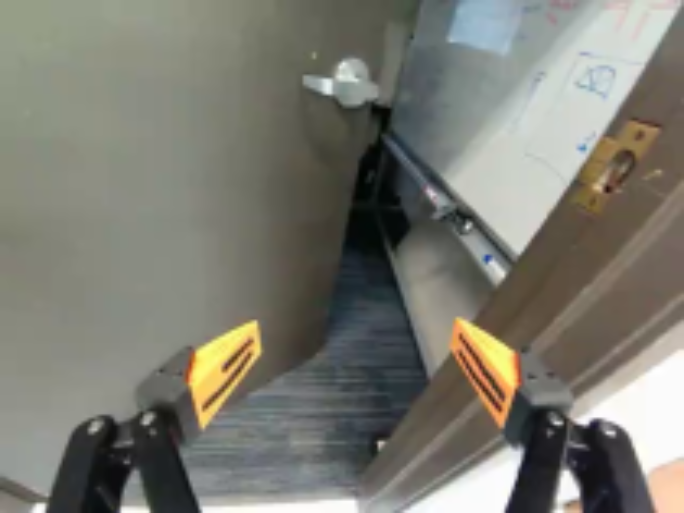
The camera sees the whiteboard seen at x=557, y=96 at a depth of 59 centimetres.
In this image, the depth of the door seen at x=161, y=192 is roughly 44 centimetres.
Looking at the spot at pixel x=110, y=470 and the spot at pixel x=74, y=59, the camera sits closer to the spot at pixel x=110, y=470.
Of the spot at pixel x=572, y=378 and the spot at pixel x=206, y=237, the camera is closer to the spot at pixel x=572, y=378.
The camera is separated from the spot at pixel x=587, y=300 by 21 centimetres.
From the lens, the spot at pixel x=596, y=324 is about 20 centimetres away.
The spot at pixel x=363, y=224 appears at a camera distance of 215 centimetres.
